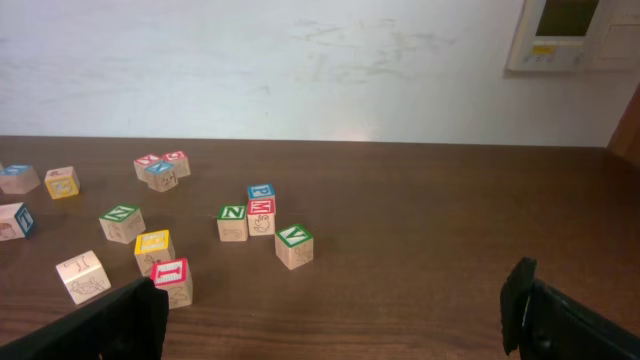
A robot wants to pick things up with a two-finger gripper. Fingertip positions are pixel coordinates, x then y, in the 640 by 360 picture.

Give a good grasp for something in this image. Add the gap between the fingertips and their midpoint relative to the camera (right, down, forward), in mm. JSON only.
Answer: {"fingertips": [[215, 221], [284, 213]], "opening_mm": 84, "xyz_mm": [-82, 47, 400]}

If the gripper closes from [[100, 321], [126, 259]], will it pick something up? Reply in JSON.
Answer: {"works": false, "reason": "slips"}

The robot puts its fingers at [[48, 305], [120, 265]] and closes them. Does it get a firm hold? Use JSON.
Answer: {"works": true}

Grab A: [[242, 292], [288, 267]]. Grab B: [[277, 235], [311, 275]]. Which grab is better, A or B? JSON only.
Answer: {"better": "B", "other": "finger_hits_object"}

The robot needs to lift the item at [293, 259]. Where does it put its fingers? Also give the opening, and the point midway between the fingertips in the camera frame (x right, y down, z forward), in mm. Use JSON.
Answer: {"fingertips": [[273, 241], [317, 264]], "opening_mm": 60, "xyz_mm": [-24, 78, 347]}

